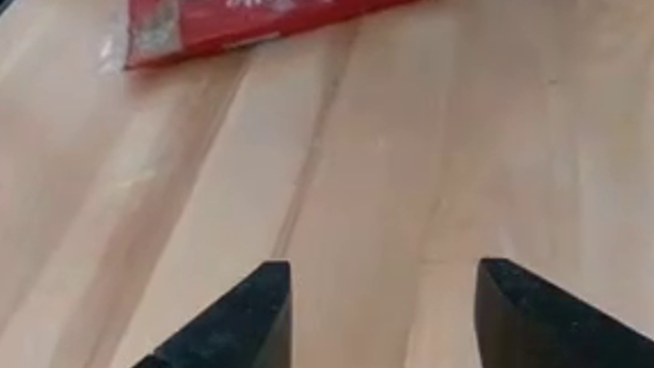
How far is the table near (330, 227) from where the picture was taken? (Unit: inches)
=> 10.0 inches.
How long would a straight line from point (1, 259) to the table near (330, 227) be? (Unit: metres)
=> 0.129 metres.
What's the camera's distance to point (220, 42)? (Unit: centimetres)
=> 33.5 centimetres.
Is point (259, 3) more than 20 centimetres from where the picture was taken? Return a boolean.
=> True
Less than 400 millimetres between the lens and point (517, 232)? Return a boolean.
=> True
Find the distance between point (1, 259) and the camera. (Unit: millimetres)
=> 280 millimetres.
